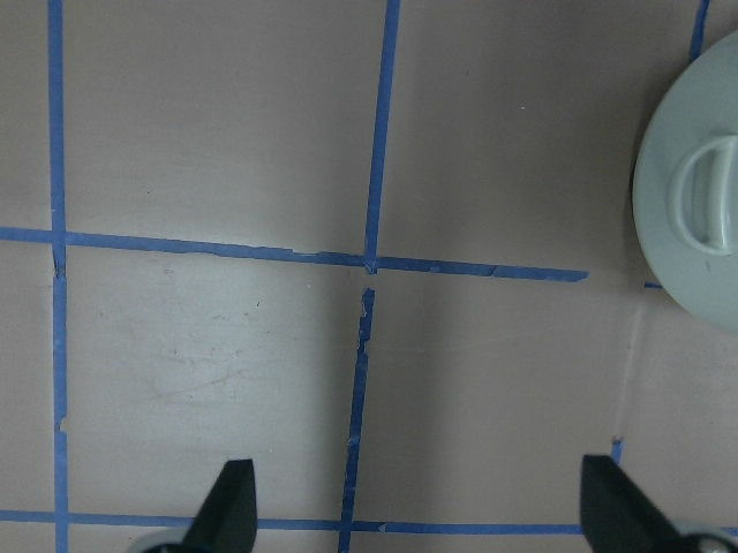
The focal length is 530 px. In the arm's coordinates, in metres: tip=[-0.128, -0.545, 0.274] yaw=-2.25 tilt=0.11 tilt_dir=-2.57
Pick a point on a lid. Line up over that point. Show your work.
Lid: pixel (685, 181)
Spot straight below the gripper: (354, 299)
Error right in the image ≈ 0.203 m
Error up in the image ≈ 0.088 m
Image right, in the arm's axes = (cos(yaw), sin(yaw)) = (cos(-2.25), sin(-2.25)) = (-0.628, -0.778)
Image up, in the arm's axes = (-sin(yaw), cos(yaw)) = (0.778, -0.628)
Move = error right × image right + error up × image up = 0.203 × (-0.628, -0.778) + 0.088 × (0.778, -0.628) = (-0.059, -0.213) m
New position = tip + move = (-0.128, -0.545) + (-0.059, -0.213) = (-0.187, -0.758) m
Distance to move = √((-0.059)² + (-0.213)²) = 0.221 m
Lined up before moving (within 0.02 m)? 0.221 ≥ 0.02, so no
